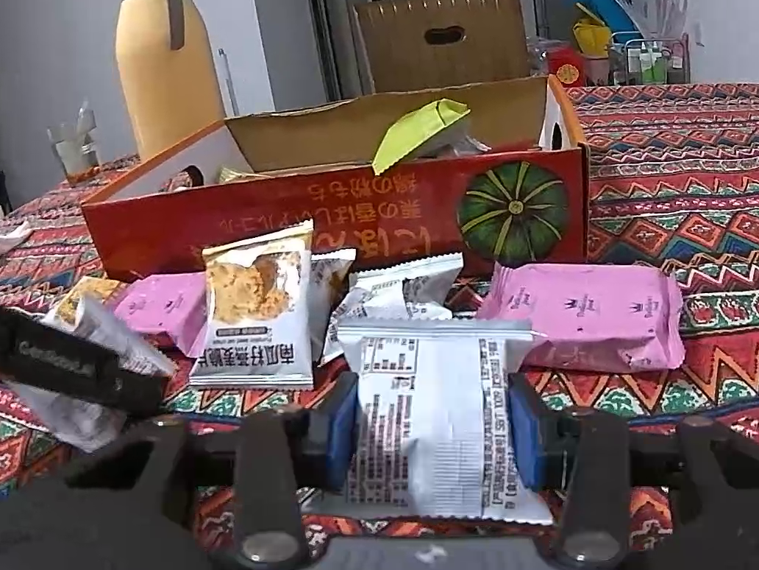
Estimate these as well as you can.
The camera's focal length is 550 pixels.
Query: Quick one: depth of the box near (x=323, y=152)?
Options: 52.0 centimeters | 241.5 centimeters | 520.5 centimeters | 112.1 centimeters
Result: 52.0 centimeters
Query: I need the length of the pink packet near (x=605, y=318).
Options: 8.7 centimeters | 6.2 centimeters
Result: 8.7 centimeters
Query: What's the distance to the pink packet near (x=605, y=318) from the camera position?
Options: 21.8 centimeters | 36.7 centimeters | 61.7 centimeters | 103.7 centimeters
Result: 21.8 centimeters
